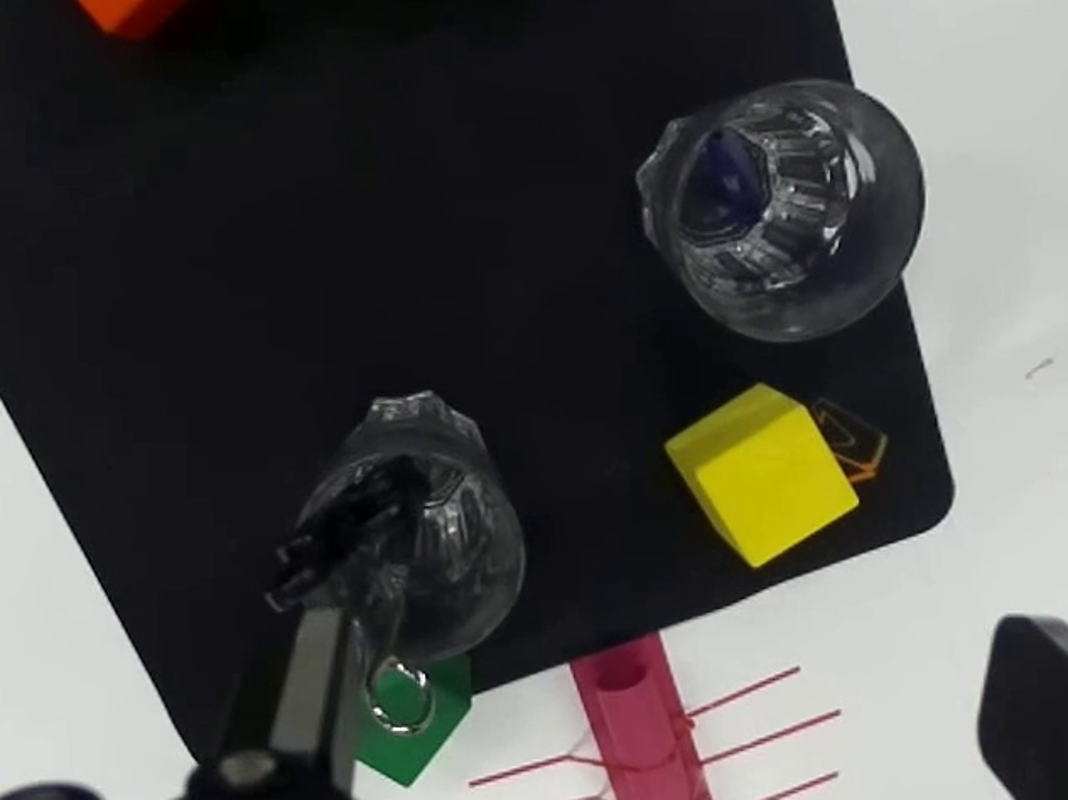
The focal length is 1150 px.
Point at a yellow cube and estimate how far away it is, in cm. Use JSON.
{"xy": [753, 458], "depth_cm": 45.0}
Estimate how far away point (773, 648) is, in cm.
53.8
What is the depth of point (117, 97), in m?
0.452
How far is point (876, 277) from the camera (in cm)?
36.3
